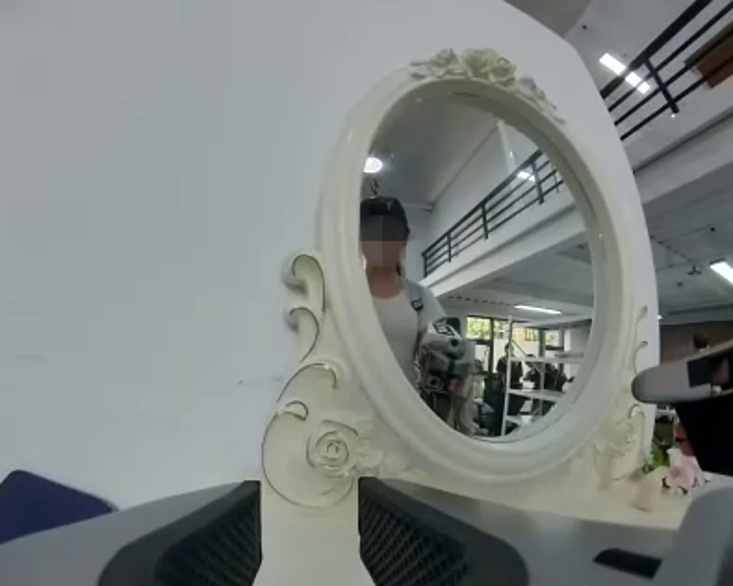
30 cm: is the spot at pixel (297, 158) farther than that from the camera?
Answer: yep
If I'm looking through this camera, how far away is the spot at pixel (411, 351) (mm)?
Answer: about 362 mm
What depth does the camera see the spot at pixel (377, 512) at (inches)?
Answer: about 3.0 in
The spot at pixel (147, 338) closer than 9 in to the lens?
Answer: nope
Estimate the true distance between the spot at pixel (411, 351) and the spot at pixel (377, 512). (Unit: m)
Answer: about 0.291 m
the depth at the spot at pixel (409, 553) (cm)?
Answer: about 5.9 cm
